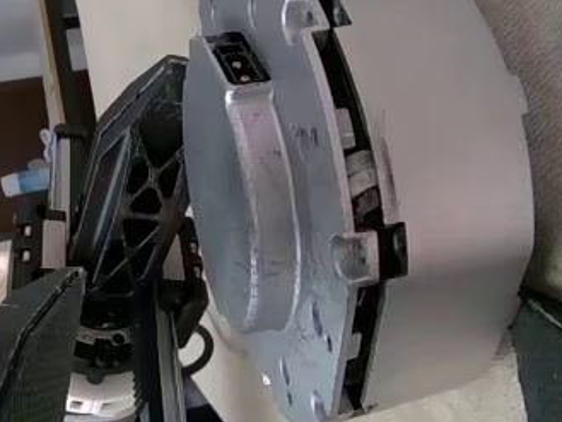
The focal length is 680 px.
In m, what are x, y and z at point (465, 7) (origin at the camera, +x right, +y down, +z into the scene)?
(0.025, -0.028, 0.095)

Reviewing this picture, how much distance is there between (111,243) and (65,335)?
78 millimetres

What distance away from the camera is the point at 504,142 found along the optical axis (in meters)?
0.090

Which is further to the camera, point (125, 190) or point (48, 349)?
point (125, 190)

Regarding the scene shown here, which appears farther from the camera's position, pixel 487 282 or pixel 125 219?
pixel 125 219

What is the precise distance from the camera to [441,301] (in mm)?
92

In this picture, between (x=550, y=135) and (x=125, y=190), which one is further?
(x=125, y=190)

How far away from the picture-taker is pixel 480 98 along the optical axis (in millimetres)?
90

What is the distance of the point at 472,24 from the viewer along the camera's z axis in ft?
0.308

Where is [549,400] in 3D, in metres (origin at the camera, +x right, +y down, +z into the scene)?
(0.032, 0.023, 0.089)

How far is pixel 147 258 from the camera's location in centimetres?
17.6

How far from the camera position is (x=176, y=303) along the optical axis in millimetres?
187

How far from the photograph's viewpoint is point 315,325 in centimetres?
9.9

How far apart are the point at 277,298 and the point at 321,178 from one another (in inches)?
0.93

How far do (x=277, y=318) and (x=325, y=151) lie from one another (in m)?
0.032

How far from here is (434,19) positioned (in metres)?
0.093

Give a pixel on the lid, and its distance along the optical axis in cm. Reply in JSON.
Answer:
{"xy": [272, 187], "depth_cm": 9.7}

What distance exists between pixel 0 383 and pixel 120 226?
0.318 ft

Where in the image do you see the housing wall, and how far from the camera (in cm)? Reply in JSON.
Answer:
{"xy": [433, 161], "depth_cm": 8.7}
